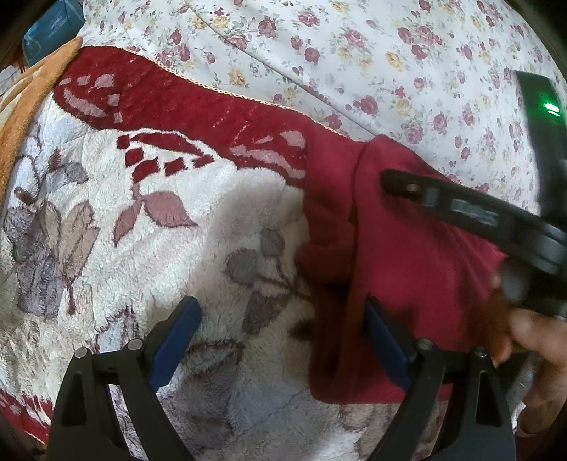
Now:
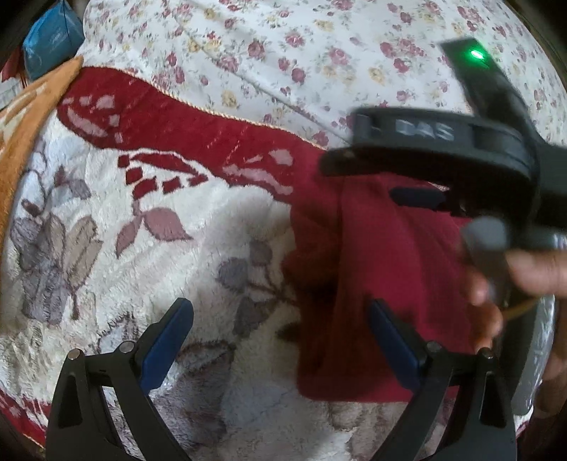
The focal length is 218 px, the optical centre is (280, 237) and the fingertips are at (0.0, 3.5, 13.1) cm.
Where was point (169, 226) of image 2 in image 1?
[171, 212]
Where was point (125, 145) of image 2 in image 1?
[125, 125]
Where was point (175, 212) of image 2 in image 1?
[179, 196]
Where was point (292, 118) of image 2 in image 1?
[304, 99]
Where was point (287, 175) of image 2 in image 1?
[300, 157]
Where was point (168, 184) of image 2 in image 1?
[171, 166]
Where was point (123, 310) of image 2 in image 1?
[121, 304]
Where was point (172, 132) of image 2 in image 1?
[175, 111]
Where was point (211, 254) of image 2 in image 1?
[217, 244]
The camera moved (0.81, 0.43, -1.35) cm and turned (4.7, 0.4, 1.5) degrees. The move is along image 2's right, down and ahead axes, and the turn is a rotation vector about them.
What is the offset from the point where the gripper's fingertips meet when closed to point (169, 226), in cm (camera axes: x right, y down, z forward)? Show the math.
Match in image 1: (171, 212)
Lens distortion: small
With the camera's turn undone = (171, 212) rotated by (-4.7, -0.4, -1.5) degrees = (169, 233)
Disparity in y = 233 - 226 = 7 px, too small to triangulate
Estimated depth: about 17.3 cm
Right of the camera: about -9.7 cm
Down from the camera: about -1.0 cm
From the fingertips = (right, down, depth) - fingertips = (-9.7, -1.0, 17.3) - (0.0, 3.5, 13.1) = (-9.7, -4.5, 4.2) cm
Would closing now pinch that exact spot? no
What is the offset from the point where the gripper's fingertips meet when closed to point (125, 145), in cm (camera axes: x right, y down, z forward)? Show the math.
Match in image 1: (125, 125)
Lens distortion: too large to triangulate
Estimated depth: about 19.9 cm
Right of the camera: about -18.9 cm
Down from the camera: about -11.3 cm
From the fingertips = (right, down, depth) - fingertips = (-18.9, -11.3, 19.9) - (0.0, 3.5, 13.1) = (-18.9, -14.8, 6.8) cm
Would closing now pinch that exact spot? no
